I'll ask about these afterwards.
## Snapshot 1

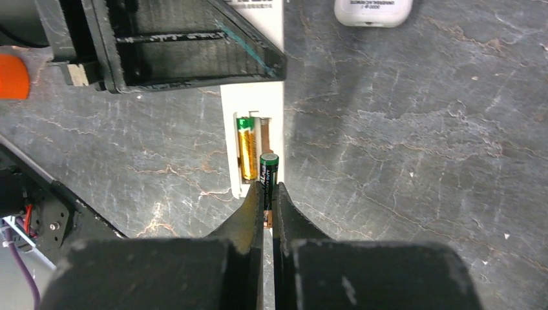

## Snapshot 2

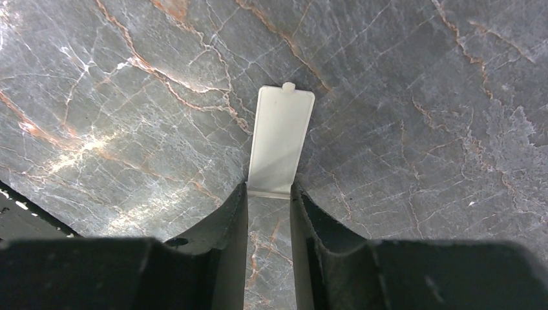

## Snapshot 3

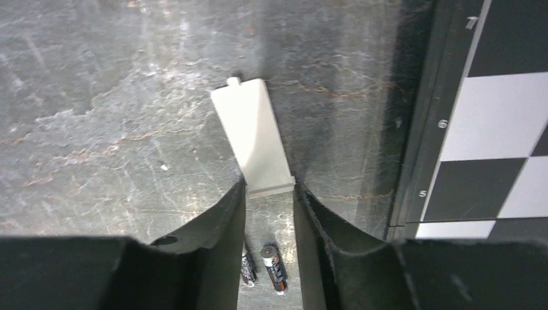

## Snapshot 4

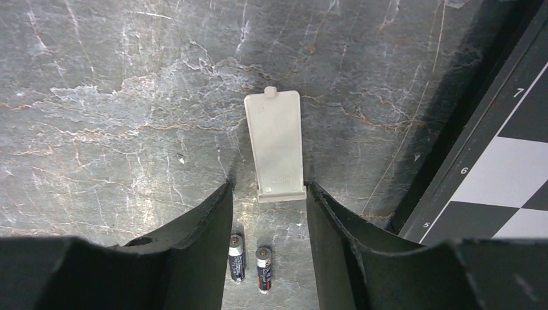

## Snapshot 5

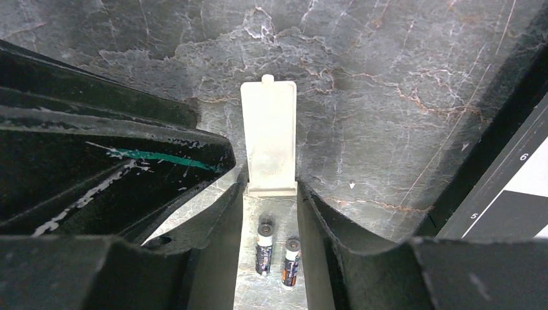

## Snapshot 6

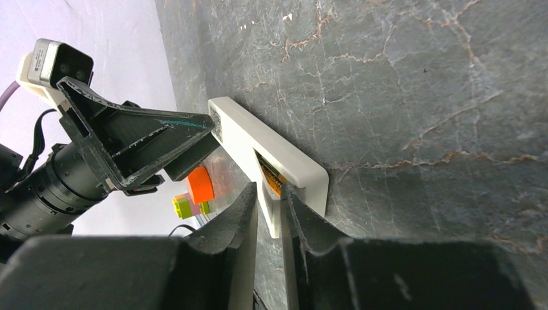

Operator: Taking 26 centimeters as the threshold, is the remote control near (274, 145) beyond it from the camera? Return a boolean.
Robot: false
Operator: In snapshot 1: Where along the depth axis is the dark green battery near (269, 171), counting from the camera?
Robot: 13.2 centimeters
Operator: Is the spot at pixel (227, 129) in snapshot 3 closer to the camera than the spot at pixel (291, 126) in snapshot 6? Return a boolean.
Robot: true
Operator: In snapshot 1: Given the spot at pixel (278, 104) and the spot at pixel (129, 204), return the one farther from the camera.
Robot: the spot at pixel (129, 204)
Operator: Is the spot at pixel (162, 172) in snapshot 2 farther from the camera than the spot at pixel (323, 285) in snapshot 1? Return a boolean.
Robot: true
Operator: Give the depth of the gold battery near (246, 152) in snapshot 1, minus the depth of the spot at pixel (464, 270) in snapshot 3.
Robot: 13.6 centimeters
